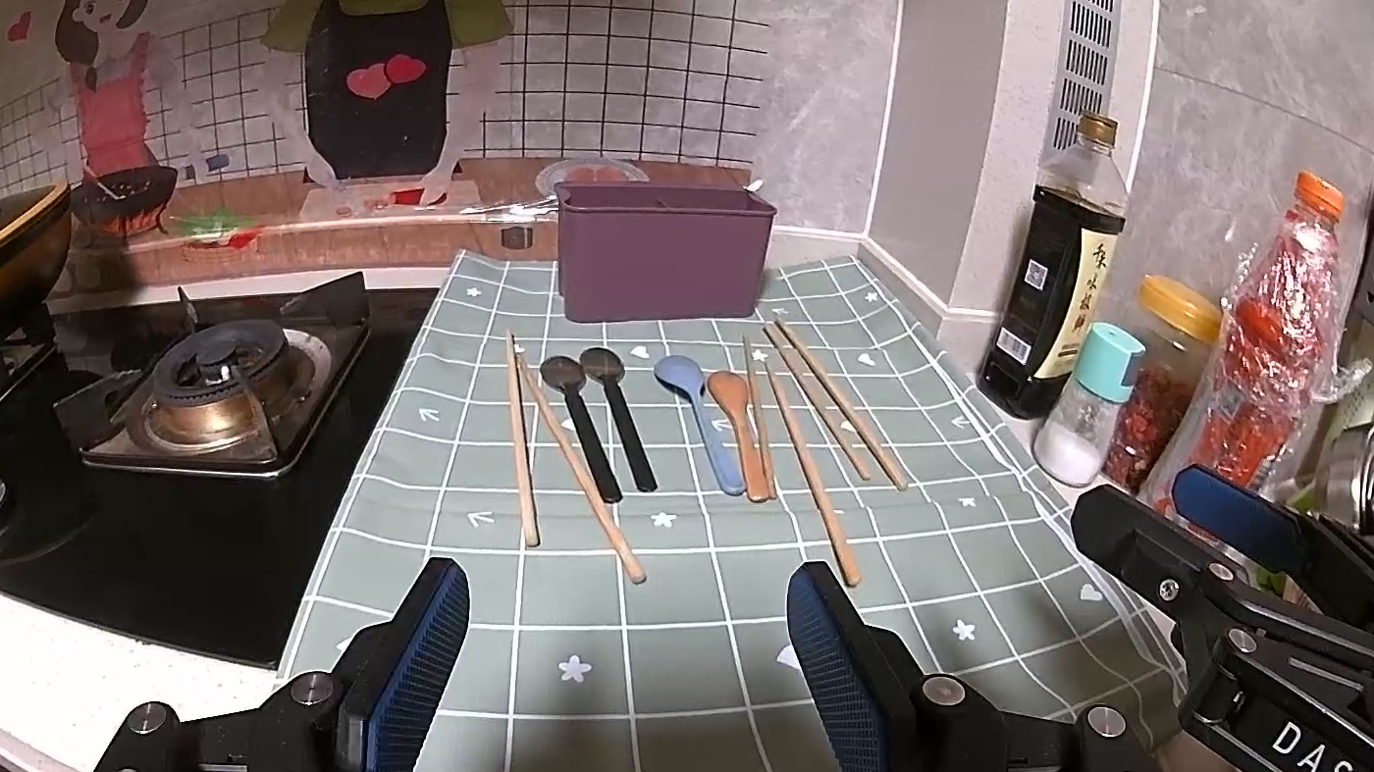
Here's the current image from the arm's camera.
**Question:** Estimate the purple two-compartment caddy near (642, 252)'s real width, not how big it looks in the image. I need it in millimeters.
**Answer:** 186 millimeters

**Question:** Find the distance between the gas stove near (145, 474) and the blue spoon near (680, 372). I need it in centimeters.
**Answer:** 41.3 centimeters

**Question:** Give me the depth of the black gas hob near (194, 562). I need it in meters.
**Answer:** 0.276 meters

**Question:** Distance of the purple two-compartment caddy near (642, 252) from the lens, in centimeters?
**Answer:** 50.3 centimeters

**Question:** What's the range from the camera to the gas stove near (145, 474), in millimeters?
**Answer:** 327 millimeters

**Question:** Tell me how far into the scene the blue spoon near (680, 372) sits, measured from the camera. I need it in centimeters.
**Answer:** 46.3 centimeters

